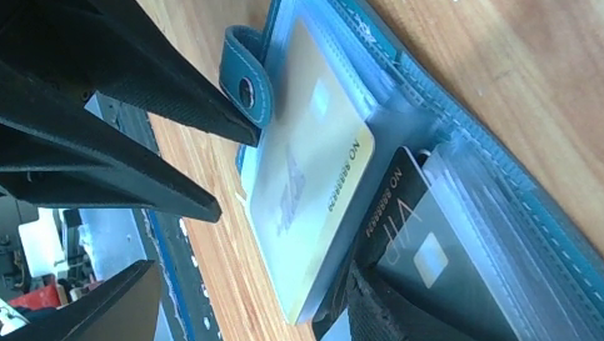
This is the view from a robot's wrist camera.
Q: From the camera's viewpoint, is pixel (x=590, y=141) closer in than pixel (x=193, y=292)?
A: yes
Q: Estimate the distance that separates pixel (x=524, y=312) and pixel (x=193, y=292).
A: About 28.3 cm apart.
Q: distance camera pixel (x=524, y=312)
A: I'd say 9.5 cm.
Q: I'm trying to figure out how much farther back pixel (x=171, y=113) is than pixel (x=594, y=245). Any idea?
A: Roughly 9.7 cm farther from the camera.
